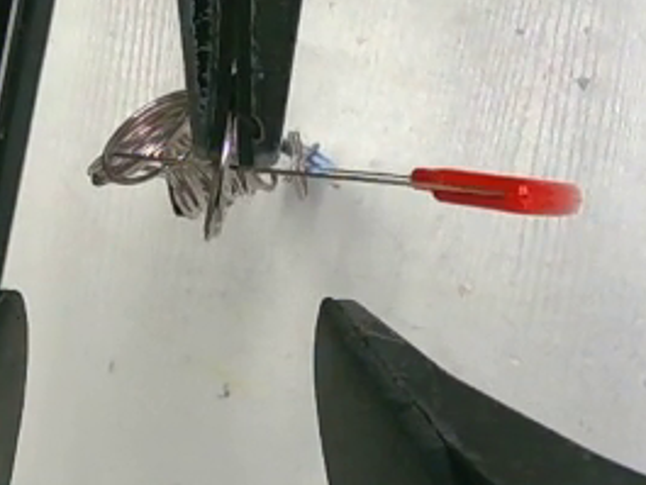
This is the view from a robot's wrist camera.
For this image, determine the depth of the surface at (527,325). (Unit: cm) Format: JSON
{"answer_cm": 39.7}
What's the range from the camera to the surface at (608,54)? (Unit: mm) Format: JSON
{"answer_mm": 392}
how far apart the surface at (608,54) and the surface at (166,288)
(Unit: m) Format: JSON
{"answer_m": 0.201}
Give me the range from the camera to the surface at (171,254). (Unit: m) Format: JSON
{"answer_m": 0.405}
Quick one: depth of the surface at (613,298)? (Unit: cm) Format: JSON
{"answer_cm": 39.5}
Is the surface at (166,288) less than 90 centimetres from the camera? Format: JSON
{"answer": true}
